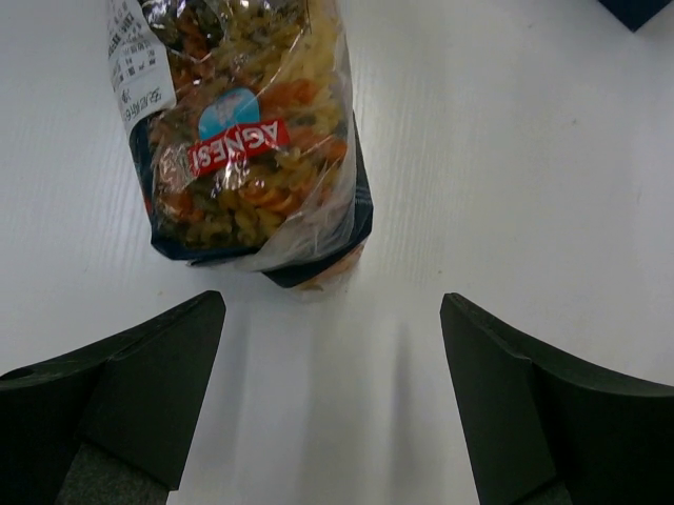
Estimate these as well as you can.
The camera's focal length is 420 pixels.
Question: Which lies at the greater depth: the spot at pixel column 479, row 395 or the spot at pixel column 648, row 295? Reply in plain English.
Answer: It's the spot at pixel column 648, row 295.

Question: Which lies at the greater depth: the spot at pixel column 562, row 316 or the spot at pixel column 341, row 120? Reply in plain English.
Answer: It's the spot at pixel column 562, row 316.

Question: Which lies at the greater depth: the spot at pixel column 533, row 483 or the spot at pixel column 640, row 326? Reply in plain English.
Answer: It's the spot at pixel column 640, row 326.

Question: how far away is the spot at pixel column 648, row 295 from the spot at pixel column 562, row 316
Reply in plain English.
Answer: Straight line: 54 millimetres.

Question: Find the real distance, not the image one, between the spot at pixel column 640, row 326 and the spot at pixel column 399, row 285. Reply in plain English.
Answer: Roughly 142 millimetres.

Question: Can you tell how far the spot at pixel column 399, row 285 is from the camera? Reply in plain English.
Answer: I'd say 227 millimetres.

